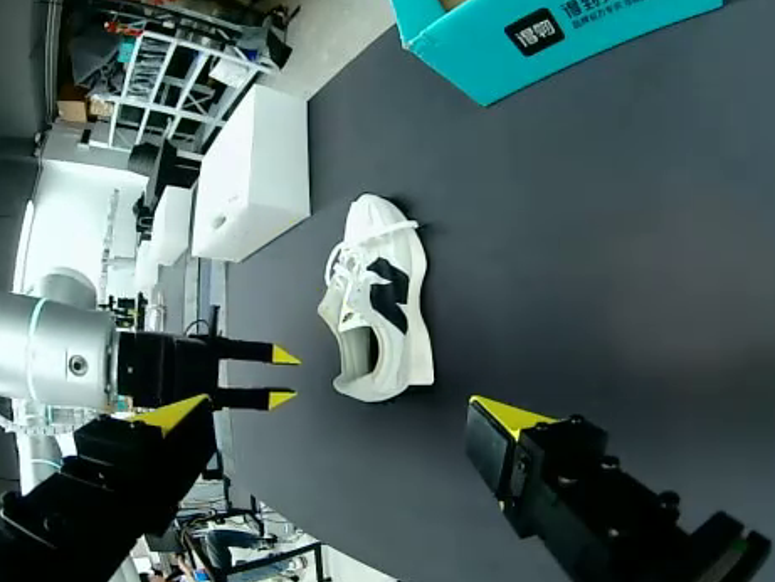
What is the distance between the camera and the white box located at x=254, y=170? 633 mm.
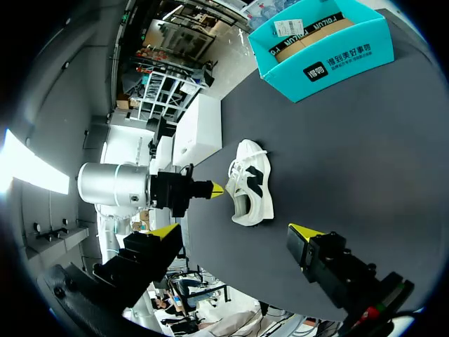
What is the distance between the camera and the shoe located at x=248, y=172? 443 mm.
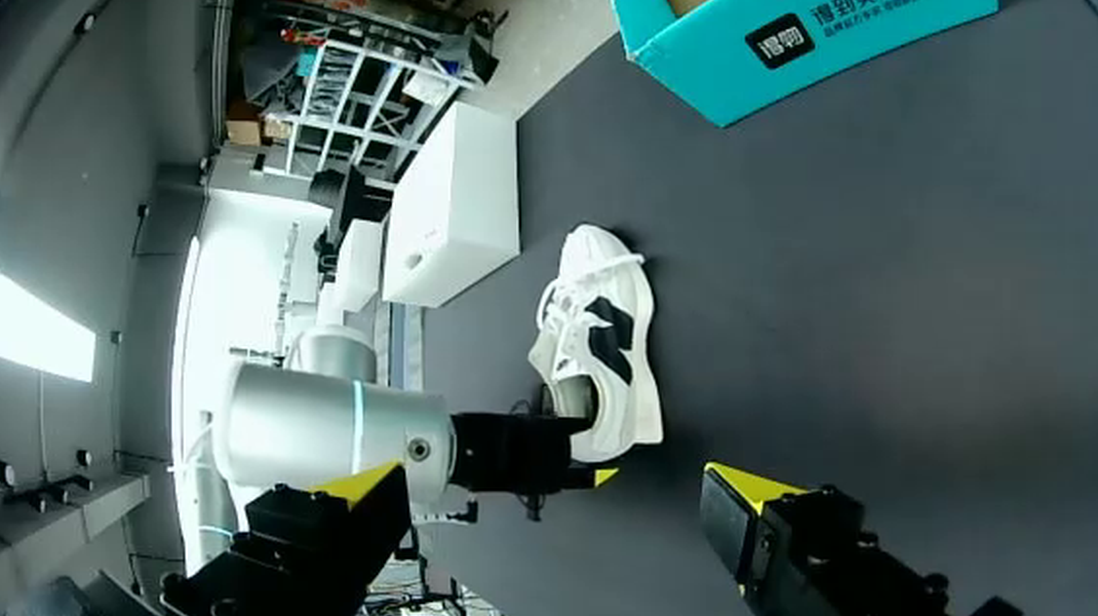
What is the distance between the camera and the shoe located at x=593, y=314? 443 mm.
